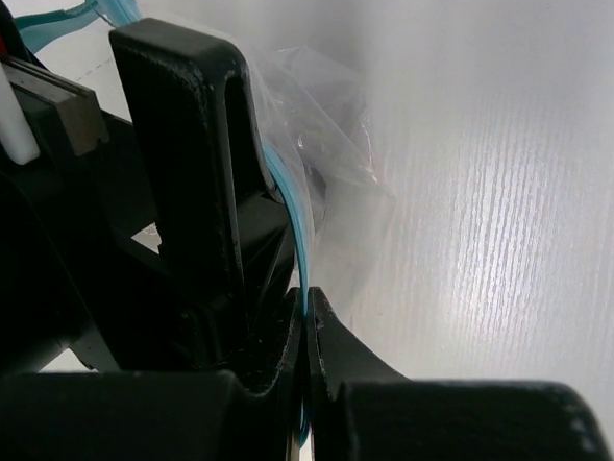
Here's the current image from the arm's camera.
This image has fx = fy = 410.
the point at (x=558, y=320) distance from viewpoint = 20 centimetres
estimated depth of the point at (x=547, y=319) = 20 centimetres
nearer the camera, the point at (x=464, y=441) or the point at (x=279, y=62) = the point at (x=464, y=441)
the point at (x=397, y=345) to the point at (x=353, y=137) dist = 12 centimetres
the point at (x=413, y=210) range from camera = 21 centimetres
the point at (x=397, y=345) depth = 22 centimetres
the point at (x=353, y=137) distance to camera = 21 centimetres
